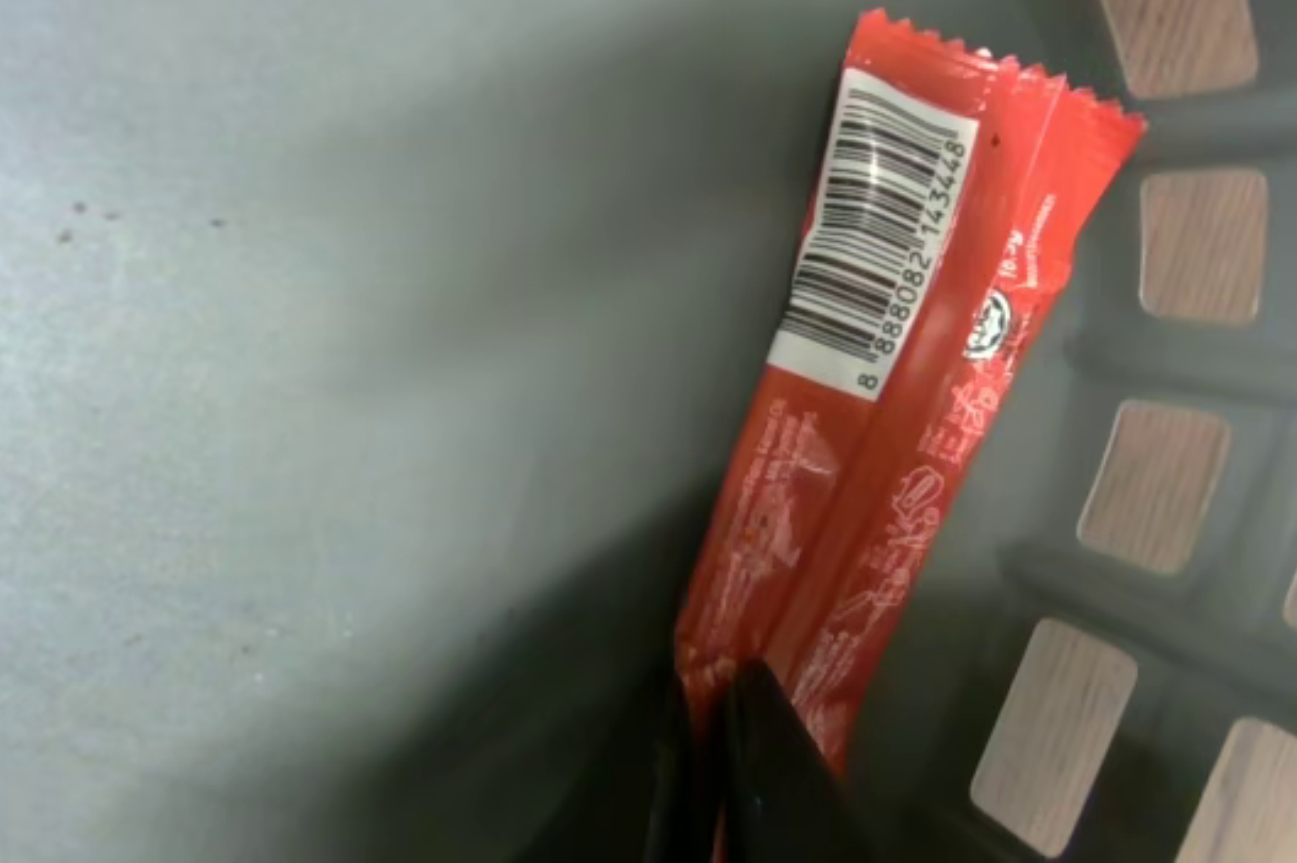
How long do you think the white barcode label is? 3.3 cm.
The white barcode label: how wide? 1.5 cm.
